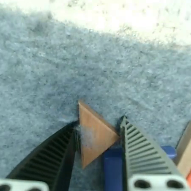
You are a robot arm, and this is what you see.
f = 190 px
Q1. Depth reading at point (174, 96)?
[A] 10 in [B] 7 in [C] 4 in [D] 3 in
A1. C

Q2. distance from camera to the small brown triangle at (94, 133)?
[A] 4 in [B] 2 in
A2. A

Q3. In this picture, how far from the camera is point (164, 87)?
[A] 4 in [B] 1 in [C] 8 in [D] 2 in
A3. A

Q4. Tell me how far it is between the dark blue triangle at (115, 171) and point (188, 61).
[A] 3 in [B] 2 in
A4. A

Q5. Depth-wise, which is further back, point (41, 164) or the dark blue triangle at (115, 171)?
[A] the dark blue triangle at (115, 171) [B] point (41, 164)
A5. A

